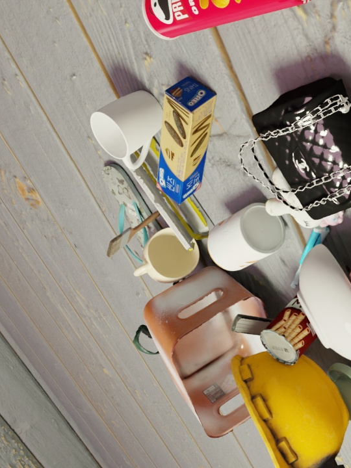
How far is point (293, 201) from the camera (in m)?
0.797
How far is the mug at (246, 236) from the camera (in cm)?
91.6
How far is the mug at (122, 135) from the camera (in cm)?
93.5
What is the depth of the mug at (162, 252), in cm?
110.2
